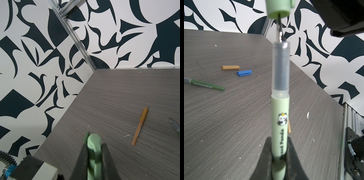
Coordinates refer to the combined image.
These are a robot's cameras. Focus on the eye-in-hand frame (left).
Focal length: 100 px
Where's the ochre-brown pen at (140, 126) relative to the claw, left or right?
Right
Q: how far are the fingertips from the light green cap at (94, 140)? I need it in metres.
~0.015 m
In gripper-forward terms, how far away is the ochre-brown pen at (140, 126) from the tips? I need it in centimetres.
~19.9 cm
